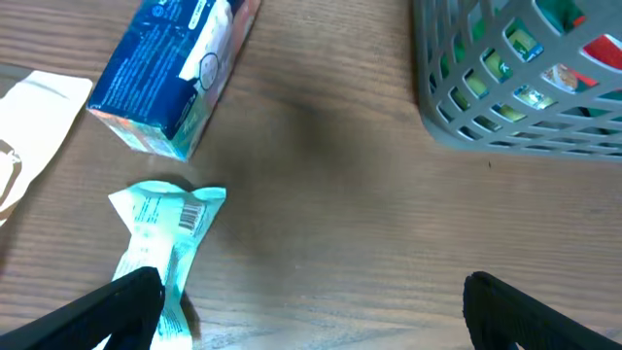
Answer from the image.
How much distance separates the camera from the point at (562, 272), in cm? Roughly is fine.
29
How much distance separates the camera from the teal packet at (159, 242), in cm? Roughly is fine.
21
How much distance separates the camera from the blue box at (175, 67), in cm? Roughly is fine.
21
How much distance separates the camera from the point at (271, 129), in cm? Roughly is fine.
28
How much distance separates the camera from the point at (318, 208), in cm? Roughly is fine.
27
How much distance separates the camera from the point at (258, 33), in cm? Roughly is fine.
31
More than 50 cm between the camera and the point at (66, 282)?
no
